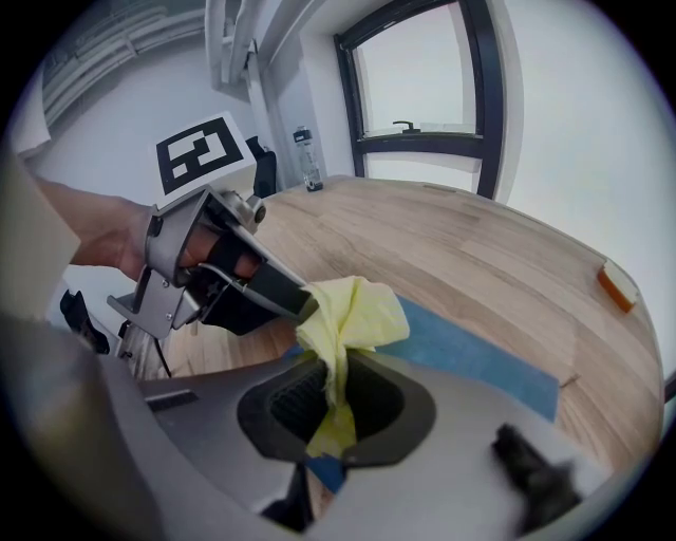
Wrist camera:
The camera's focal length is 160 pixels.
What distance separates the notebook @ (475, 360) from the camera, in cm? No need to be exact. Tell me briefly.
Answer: From where the picture was taken, the notebook @ (475, 360) is about 9 centimeters away.
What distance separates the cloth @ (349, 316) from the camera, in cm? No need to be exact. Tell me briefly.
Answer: From where the picture was taken, the cloth @ (349, 316) is about 11 centimeters away.
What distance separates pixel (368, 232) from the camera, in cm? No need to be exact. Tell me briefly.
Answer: From where the picture was taken, pixel (368, 232) is about 27 centimeters away.
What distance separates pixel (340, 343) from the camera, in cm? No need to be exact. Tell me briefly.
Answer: From where the picture was taken, pixel (340, 343) is about 10 centimeters away.
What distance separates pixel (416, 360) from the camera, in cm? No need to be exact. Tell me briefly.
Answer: From where the picture was taken, pixel (416, 360) is about 10 centimeters away.
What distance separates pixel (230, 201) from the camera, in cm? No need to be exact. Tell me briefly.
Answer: From where the picture was taken, pixel (230, 201) is about 9 centimeters away.
